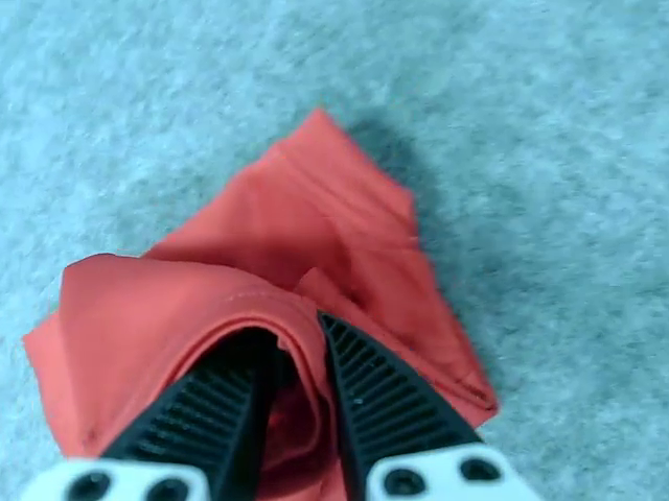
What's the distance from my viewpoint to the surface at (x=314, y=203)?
0.190 m
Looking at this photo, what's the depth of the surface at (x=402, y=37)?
0.194 m
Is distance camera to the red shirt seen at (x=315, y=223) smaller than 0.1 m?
no
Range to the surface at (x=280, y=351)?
0.115 m
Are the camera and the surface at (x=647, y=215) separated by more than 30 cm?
no
